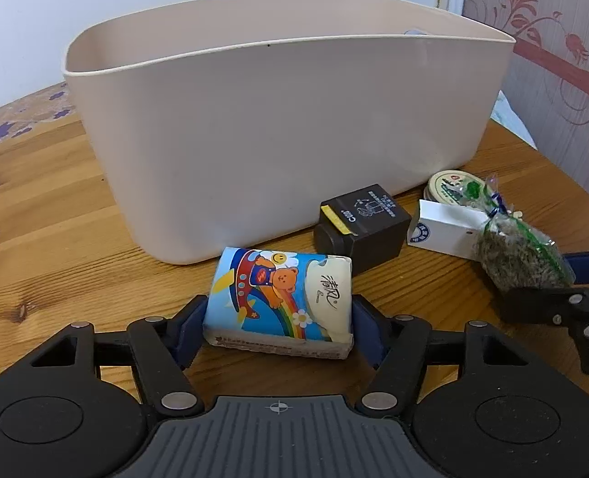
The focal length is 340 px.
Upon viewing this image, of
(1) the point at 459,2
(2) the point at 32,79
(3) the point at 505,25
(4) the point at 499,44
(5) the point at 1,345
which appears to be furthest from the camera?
(1) the point at 459,2

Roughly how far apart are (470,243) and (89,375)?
0.19 meters

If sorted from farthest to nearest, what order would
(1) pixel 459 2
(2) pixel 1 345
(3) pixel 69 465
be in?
(1) pixel 459 2 → (2) pixel 1 345 → (3) pixel 69 465

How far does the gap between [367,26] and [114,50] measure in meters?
0.26

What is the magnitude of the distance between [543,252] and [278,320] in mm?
131

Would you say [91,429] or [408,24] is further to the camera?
[408,24]

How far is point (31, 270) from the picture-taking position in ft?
0.58

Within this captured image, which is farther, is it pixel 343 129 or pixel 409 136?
pixel 409 136

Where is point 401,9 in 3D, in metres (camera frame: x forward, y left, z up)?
(0.279, -0.113, 0.233)

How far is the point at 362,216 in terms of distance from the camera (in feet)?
0.57

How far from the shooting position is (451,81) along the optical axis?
0.533ft

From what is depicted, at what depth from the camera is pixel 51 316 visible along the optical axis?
0.16 m

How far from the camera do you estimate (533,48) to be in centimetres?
50.7

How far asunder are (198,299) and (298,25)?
288mm

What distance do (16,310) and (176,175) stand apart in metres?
0.15

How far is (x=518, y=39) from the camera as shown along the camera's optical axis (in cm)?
53.3

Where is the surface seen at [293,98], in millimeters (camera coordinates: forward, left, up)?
(127, 0, 56)

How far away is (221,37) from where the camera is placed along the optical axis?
0.881ft

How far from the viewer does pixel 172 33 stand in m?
0.24

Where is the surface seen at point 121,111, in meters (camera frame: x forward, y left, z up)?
(0.104, 0.062, 0.045)

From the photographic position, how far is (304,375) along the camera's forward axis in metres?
0.15

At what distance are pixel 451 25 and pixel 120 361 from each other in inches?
13.21

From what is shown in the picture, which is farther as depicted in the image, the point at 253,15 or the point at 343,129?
the point at 253,15
